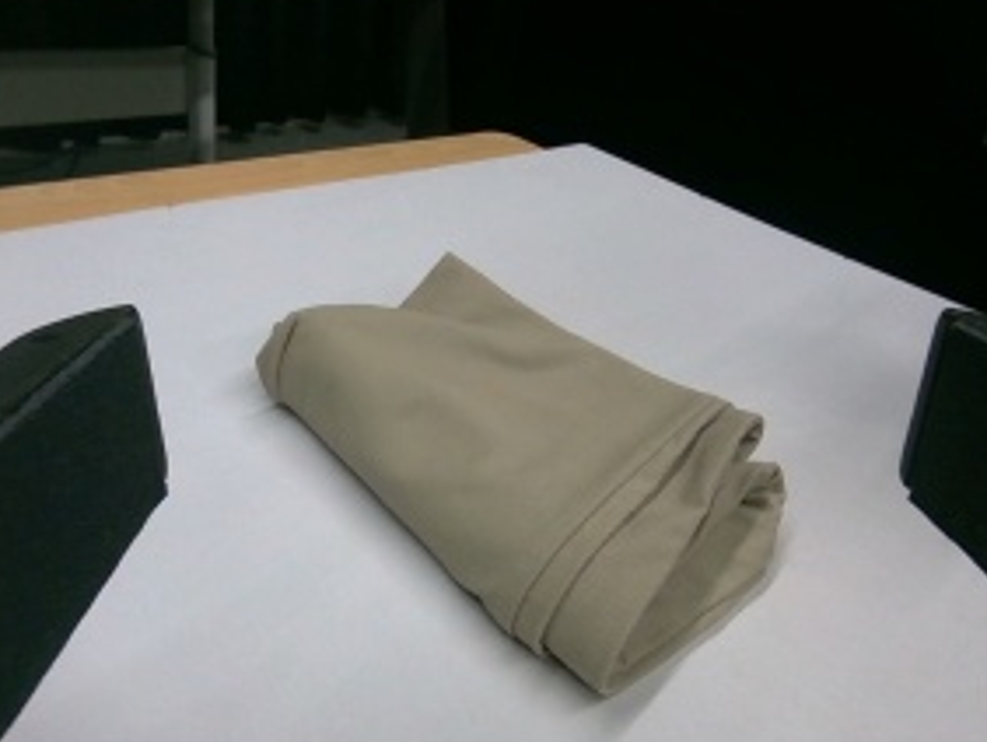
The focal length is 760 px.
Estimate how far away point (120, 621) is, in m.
0.206
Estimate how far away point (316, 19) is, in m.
2.934
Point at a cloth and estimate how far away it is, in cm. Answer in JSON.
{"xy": [533, 456], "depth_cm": 25.3}
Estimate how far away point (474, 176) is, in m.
0.586
